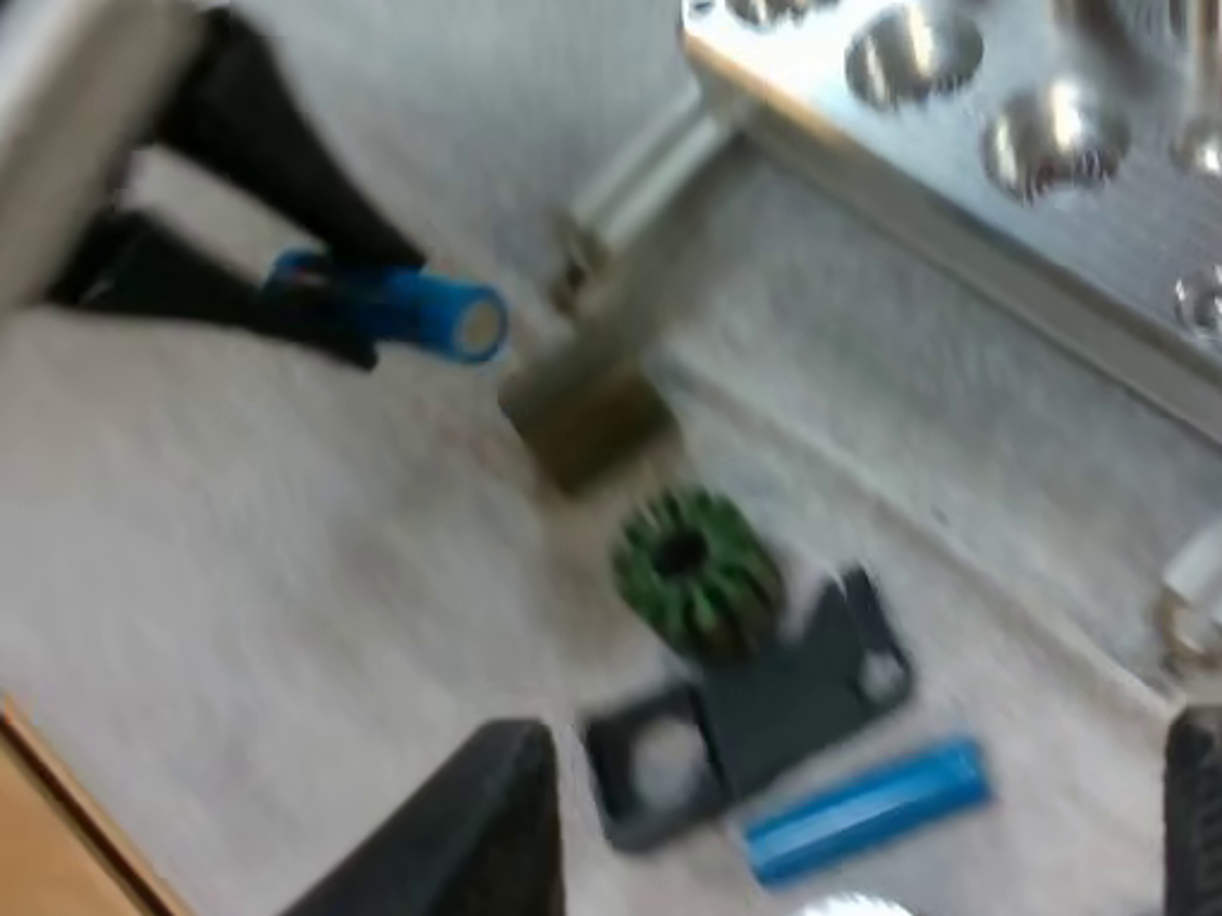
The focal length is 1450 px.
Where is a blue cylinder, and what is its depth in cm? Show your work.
Location: (933, 785)
Edges: (750, 859), (982, 764)
Apparent size = √((982 - 750)² + (859 - 764)²) = 251 px
Actual size ≈ 6.4 cm
Depth = focal length · actual size / apparent size = 1450 · 6.4 / 251 = 37.0 cm
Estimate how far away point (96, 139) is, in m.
0.22
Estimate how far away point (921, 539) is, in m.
0.41
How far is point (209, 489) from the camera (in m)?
0.48
